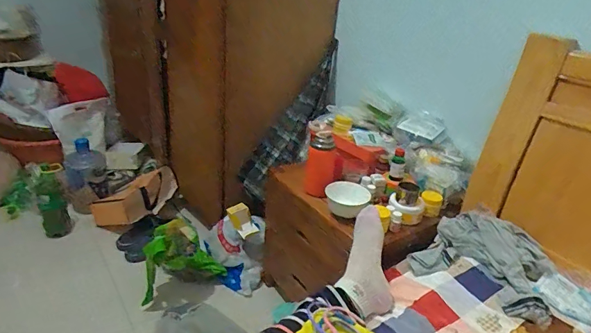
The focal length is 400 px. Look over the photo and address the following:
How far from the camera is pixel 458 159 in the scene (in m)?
1.21

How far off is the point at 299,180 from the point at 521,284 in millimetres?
703

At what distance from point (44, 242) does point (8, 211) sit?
0.21 m

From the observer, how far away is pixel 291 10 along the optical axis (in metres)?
1.34

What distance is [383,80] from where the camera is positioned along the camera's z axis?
144.8 cm

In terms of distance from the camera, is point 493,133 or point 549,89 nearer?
point 549,89

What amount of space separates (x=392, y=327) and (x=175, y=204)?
1.32 metres

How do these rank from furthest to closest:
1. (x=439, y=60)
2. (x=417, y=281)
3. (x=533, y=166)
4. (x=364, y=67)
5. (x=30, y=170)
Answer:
(x=30, y=170)
(x=364, y=67)
(x=439, y=60)
(x=533, y=166)
(x=417, y=281)

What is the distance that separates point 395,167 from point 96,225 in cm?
140.4

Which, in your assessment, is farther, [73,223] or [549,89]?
[73,223]

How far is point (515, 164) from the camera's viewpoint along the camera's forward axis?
1.03 m

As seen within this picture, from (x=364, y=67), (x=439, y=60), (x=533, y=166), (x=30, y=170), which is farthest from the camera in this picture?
(x=30, y=170)

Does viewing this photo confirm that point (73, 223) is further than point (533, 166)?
Yes

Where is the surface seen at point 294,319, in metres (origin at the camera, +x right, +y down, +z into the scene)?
(-0.002, 0.269, 0.700)

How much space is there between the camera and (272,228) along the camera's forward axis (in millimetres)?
1485

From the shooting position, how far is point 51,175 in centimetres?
178.4

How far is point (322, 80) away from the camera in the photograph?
1.64 metres

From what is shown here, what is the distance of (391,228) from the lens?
105.3 cm

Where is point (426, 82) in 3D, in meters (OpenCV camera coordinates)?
(0.447, -0.286, 1.352)

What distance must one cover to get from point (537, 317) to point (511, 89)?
55.7 centimetres

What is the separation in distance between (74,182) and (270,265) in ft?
3.27

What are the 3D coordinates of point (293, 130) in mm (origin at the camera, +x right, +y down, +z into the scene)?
(-7, -141, 1540)

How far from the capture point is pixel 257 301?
59.22 inches
